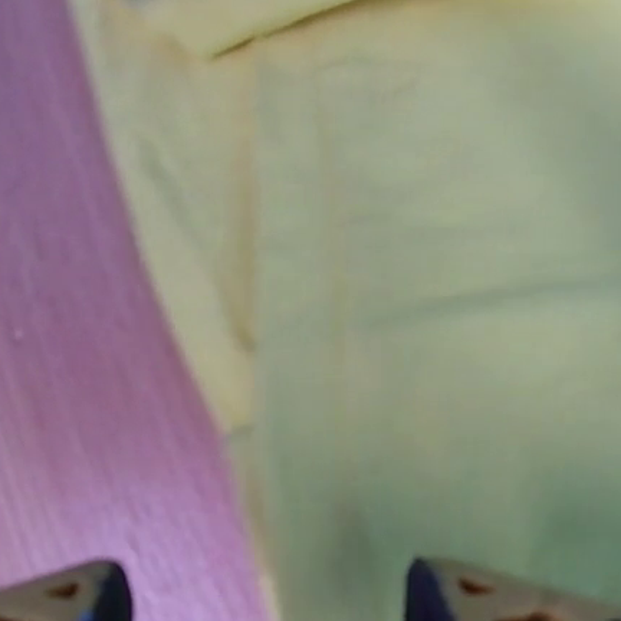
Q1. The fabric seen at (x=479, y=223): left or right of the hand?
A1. right

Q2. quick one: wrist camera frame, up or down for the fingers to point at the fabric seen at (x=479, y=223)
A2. up

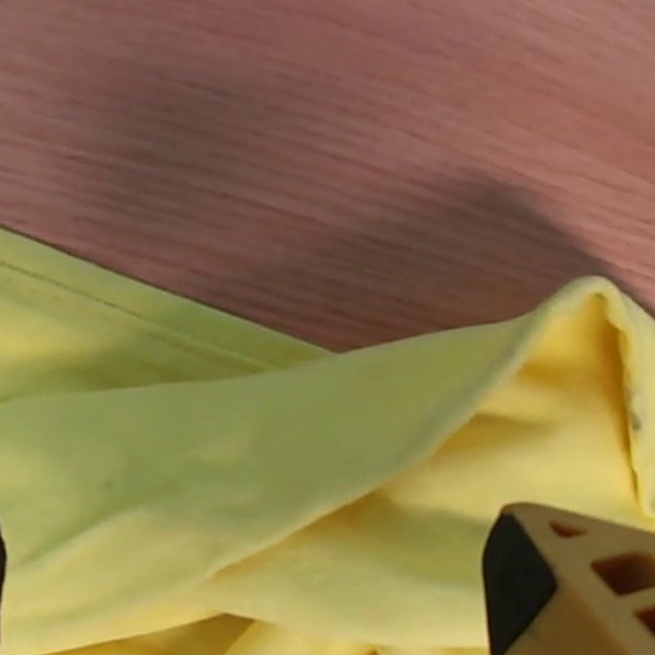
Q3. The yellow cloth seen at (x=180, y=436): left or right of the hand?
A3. left

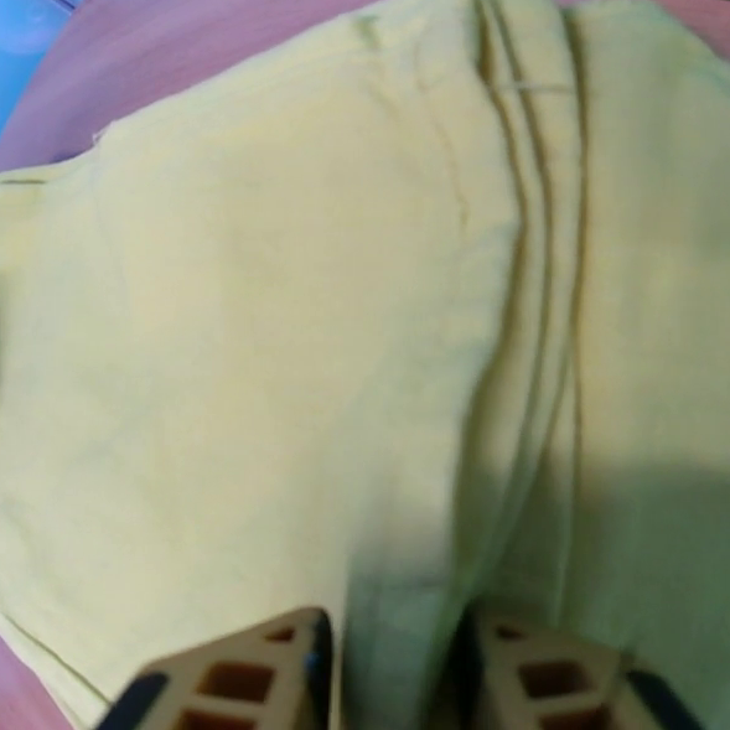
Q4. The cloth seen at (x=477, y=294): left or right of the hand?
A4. right

